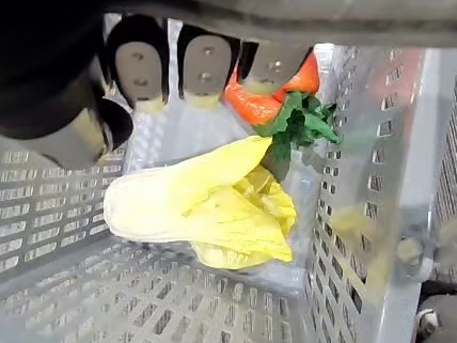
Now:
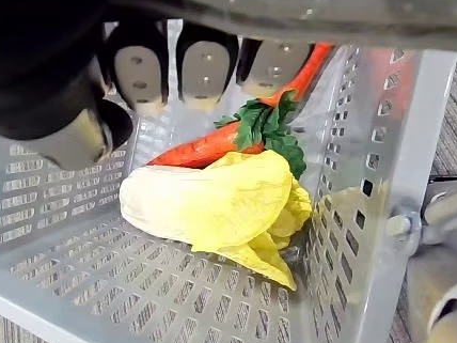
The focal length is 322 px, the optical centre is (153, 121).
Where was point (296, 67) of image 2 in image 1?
on the gripper
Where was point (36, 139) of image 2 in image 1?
on the gripper
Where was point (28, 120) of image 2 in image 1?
on the gripper
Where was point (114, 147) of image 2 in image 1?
on the gripper
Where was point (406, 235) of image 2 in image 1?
moved
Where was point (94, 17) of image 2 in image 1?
on the gripper
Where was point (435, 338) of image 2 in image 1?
out of view
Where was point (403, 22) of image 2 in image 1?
on the gripper
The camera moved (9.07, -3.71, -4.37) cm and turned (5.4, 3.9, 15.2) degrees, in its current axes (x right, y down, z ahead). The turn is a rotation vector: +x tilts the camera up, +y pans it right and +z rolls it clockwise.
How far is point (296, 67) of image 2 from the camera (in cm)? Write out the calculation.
In image 1: it moves with the camera, so can't triangulate
Estimated depth ≈ 8.8 cm
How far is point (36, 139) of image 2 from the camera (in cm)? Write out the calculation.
In image 1: it moves with the camera, so can't triangulate
Estimated depth ≈ 8.1 cm
